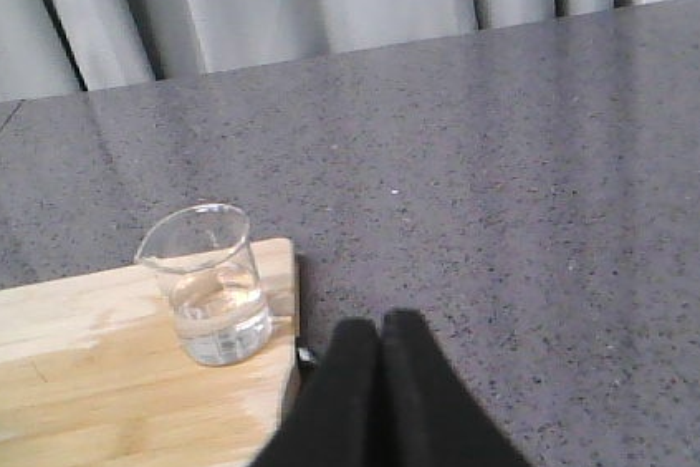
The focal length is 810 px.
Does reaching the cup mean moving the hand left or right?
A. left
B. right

A

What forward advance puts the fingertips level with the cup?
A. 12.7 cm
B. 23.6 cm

B

